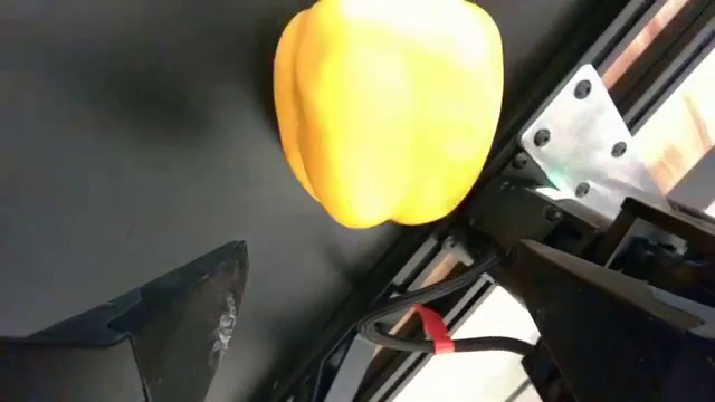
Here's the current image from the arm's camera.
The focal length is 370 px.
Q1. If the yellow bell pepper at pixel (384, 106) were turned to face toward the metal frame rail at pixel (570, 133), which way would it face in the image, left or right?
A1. right

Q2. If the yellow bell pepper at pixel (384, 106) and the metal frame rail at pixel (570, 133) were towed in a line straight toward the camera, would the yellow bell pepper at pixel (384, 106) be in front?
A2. yes

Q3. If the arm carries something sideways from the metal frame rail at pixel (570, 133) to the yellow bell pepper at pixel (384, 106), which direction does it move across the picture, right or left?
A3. left

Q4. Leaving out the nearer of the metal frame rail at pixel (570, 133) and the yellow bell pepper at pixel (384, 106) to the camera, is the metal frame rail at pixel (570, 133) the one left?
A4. yes

